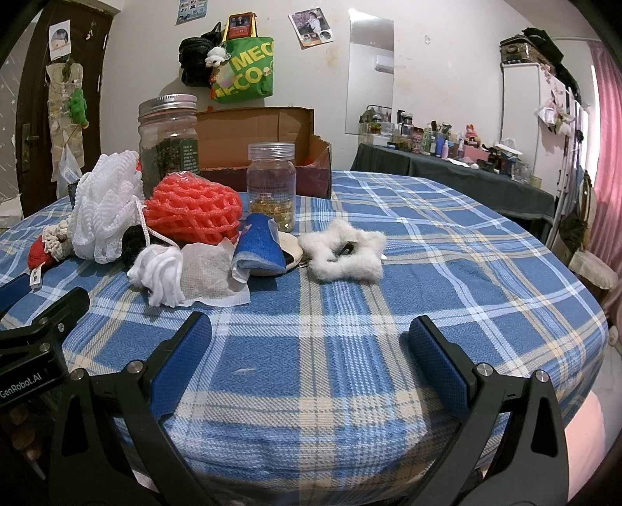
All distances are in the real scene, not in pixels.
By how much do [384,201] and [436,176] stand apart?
0.638 meters

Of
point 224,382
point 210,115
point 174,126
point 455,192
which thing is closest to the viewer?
point 224,382

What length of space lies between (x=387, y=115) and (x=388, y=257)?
1.451 meters

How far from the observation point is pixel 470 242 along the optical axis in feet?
0.677

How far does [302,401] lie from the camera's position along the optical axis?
7.7 cm

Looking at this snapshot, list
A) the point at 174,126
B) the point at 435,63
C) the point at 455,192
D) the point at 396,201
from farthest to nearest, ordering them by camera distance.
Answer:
the point at 435,63
the point at 455,192
the point at 396,201
the point at 174,126

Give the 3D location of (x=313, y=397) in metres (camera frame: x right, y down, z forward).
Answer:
(0.002, 0.057, 0.079)

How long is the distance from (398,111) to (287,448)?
1634 millimetres

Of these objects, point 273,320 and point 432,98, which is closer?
point 273,320

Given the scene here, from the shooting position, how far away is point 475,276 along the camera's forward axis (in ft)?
0.515

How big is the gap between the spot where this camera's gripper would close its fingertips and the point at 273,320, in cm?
2.2

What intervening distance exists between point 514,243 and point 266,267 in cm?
26.9

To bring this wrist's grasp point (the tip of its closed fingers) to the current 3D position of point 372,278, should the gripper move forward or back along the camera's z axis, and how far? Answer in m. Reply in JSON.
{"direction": "forward", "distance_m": 0.019}

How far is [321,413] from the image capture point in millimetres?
73

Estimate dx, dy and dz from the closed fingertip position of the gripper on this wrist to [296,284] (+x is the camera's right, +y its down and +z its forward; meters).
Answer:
(-0.009, -0.014, 0.018)

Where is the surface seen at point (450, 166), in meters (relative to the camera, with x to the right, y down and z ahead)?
(0.556, -0.321, 0.789)

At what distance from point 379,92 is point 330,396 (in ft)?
5.193

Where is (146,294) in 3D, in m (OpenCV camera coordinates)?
(-0.103, 0.029, 0.125)

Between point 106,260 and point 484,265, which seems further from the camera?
point 484,265

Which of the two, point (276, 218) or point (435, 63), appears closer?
point (276, 218)

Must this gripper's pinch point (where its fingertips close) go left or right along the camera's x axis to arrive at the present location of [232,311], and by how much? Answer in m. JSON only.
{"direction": "left", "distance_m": 0.042}

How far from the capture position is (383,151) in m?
1.015

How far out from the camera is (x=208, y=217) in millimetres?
150

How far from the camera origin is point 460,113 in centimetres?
126.8

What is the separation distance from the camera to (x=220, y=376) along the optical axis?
84 millimetres

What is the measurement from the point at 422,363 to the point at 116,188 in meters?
0.215

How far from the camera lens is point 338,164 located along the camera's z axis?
142.2cm
